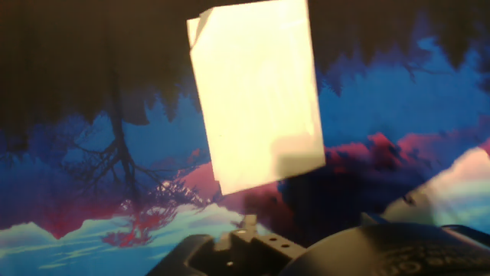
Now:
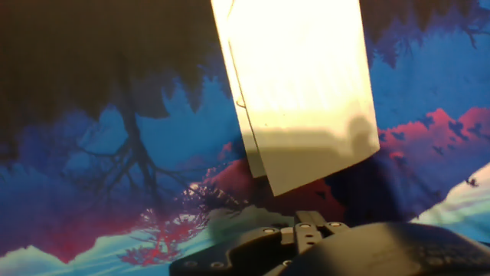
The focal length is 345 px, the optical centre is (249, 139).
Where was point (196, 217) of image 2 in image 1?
[166, 210]
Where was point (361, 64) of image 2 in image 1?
[311, 91]
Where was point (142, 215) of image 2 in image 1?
[122, 205]
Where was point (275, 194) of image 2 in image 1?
[223, 194]
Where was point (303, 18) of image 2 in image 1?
[260, 50]
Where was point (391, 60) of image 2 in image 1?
[337, 89]
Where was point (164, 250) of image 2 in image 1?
[138, 235]
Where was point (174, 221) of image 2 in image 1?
[148, 212]
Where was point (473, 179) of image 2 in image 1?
[410, 197]
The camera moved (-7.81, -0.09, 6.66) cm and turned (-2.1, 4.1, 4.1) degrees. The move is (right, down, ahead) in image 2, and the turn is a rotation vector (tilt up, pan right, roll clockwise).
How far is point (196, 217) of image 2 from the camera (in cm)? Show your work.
In image 1: (166, 210)
Lens distortion: small
Without the rotation = (166, 210) rotated by (2.1, -4.1, -4.1) degrees = (145, 205)
Disparity in x = 145 − 196 = -51 px
Pixels from centre = 145 − 249 = -104 px
Depth = (focal length × move right − pixels from centre × move ahead) / disparity = (345 × (-7.81) − (-104) × 6.66) / (-51) = (-2694.45 − (-692.64)) / (-51) = -2001.81 / (-51) = 39.3 cm
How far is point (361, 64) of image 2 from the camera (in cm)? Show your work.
In image 1: (311, 91)
Lens distortion: small
Without the rotation = (311, 91) rotated by (2.1, -4.1, -4.1) degrees = (282, 75)
Disparity in x = 282 − 361 = -79 px
Pixels from centre = 282 − 249 = 33 px
Depth = (focal length × move right − pixels from centre × move ahead) / disparity = (345 × (-7.81) − 33 × 6.66) / (-79) = (-2694.45 − 219.78) / (-79) = -2914.23 / (-79) = 36.9 cm
